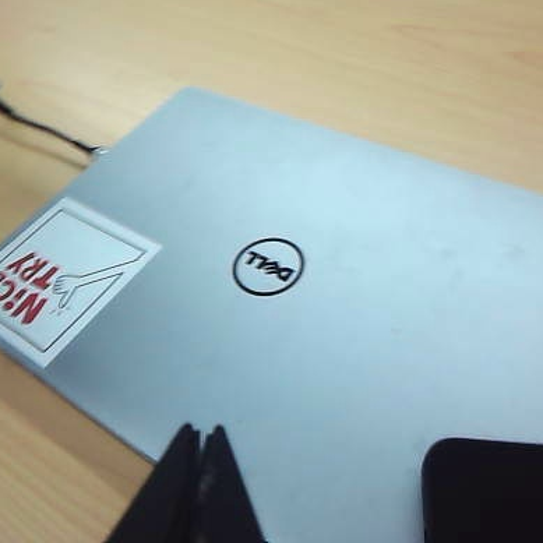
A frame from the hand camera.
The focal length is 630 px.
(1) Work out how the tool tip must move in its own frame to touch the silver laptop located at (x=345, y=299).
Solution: Right by 4.6 centimetres, down by 12.8 centimetres and forward by 19.0 centimetres.
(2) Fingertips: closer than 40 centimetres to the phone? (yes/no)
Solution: Yes.
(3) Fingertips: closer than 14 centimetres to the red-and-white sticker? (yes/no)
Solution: No.
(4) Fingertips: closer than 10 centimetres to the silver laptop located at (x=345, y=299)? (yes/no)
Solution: No.
